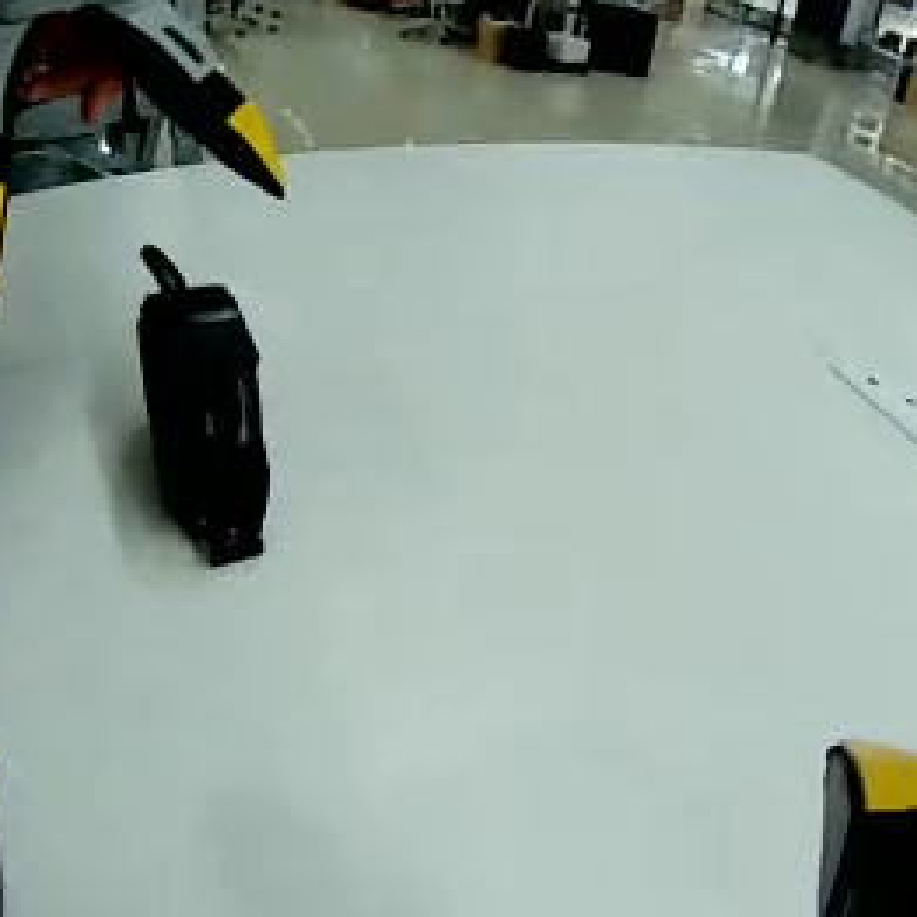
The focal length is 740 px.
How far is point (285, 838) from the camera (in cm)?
20.9
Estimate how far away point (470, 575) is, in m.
0.307
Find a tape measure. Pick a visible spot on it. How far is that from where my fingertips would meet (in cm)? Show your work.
Where the fingertips would meet: pixel (437, 751), depth ≈ 12.5 cm
Tape measure: pixel (201, 425), depth ≈ 27.7 cm
Forward = object depth − fingertip depth = 27.7 − 12.5 = 15.2 cm
Right of the fingertips ≈ -8.7 cm
Down from the fingertips ≈ -5.7 cm
Distance = √(forward² + right² + down²) = √(15.2² + (-8.7)² + (-5.7)²) = 18.4 cm
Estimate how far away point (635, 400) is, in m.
0.422
